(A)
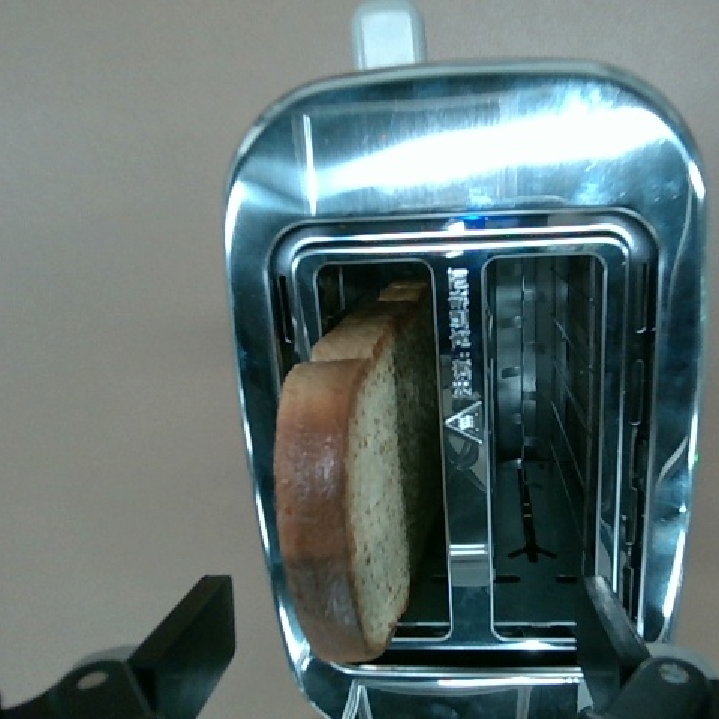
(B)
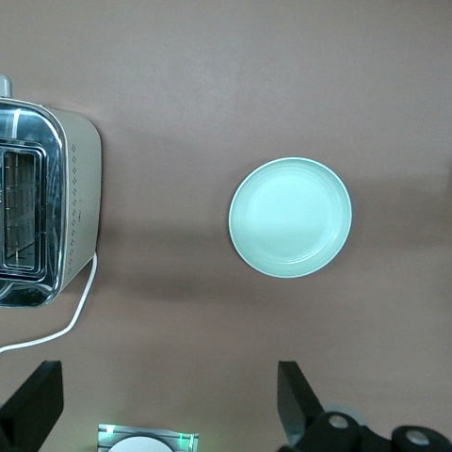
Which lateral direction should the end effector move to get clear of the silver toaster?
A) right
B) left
A
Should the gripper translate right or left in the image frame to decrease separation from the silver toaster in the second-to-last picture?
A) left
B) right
B
